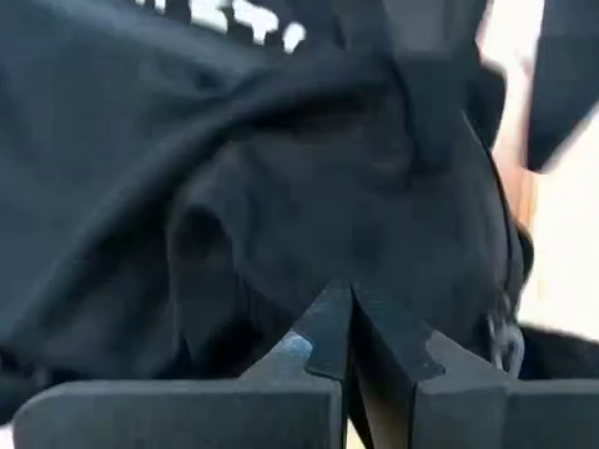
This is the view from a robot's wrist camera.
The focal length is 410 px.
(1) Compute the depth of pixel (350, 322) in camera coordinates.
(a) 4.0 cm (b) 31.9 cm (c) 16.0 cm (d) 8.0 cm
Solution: d
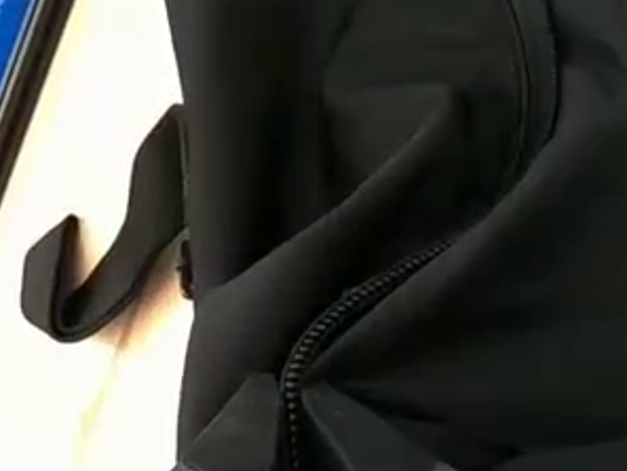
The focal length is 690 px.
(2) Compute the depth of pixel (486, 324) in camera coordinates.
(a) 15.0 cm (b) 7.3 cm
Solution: a
